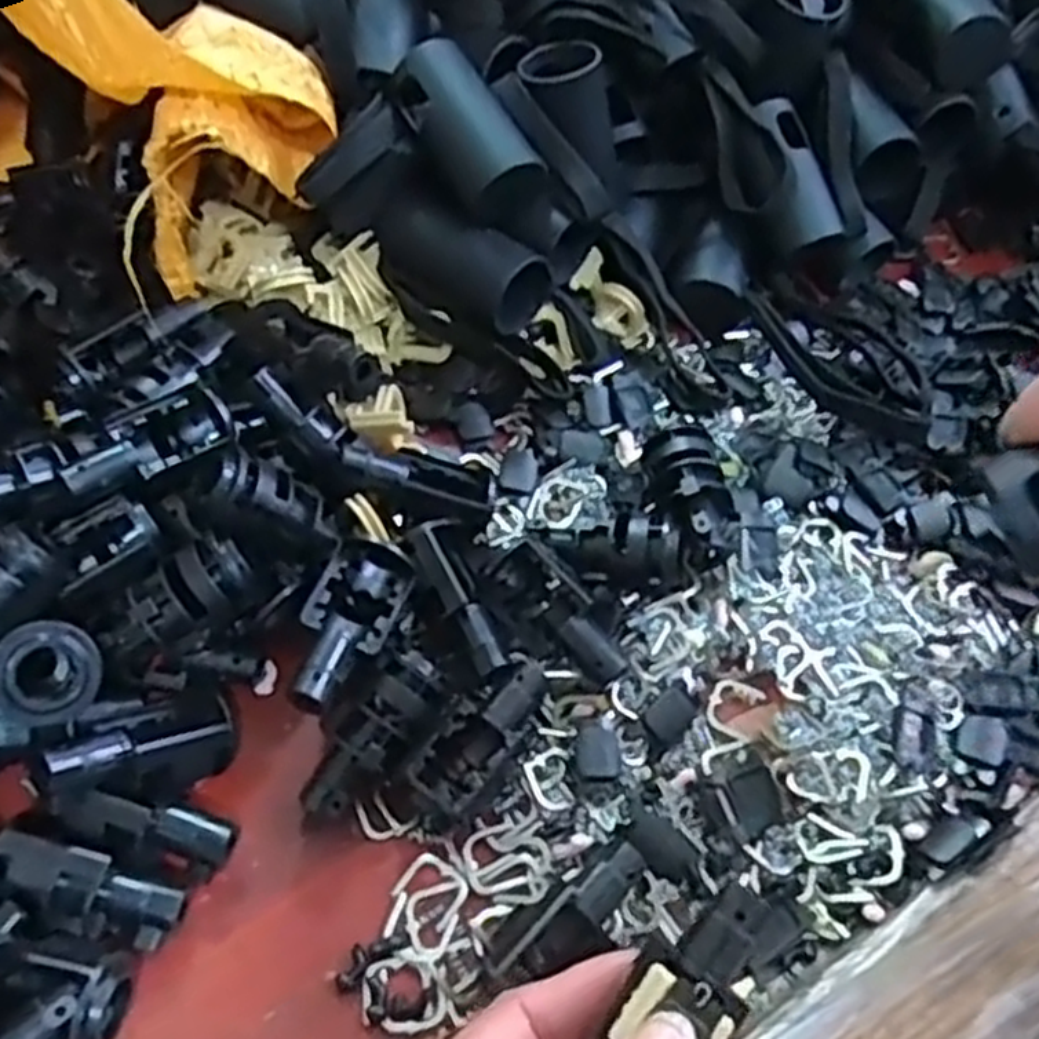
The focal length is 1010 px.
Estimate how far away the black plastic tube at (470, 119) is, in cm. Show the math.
Edges: (409, 49), (525, 205)
True size: about 6.9 cm
Size in pixels = sqrt((525 - 409)^2 + (205 - 49)^2) = 194 px
Depth = focal length * true size / size in pixels = 1010 * 6.9 / 194 = 35.9 cm
